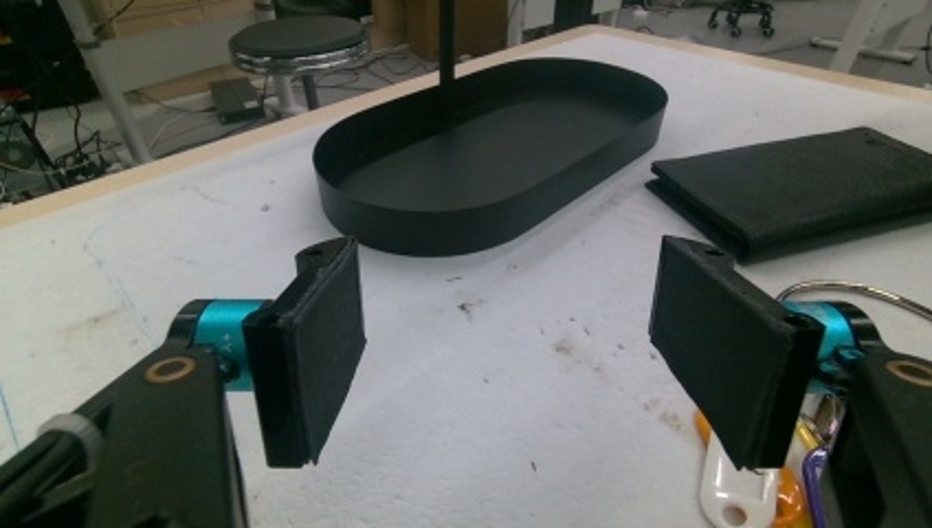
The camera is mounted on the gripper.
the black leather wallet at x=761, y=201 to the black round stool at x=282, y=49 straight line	1.001 metres
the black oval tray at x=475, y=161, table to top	0.030 metres
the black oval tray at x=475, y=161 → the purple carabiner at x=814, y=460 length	0.261 metres
